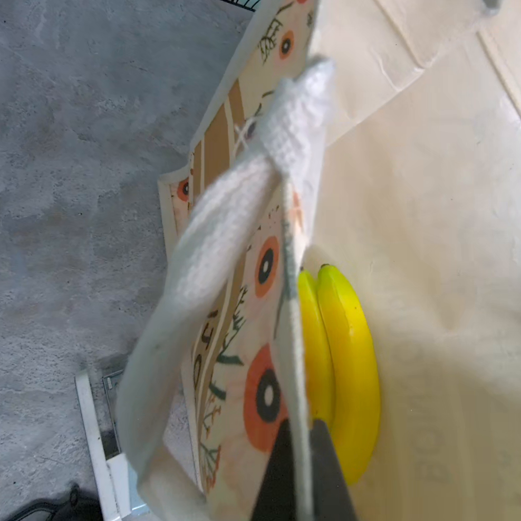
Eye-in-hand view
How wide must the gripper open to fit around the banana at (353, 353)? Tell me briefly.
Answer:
38 millimeters or so.
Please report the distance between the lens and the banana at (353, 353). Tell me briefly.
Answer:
The banana at (353, 353) sits about 298 millimeters away.
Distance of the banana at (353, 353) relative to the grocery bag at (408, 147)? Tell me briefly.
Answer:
It's about 165 millimeters.
